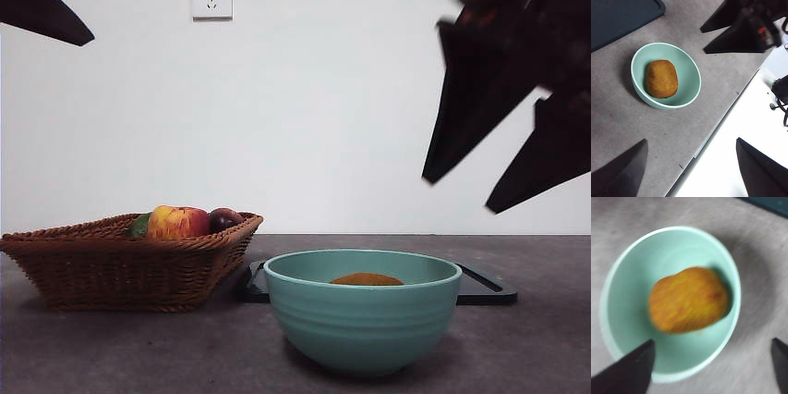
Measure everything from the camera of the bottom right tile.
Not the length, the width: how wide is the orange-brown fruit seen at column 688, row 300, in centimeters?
7.2 cm
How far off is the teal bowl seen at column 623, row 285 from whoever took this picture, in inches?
8.6 in
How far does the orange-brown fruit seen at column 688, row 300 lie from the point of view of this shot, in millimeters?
195 mm
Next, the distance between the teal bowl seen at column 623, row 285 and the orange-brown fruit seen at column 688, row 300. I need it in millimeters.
67 mm
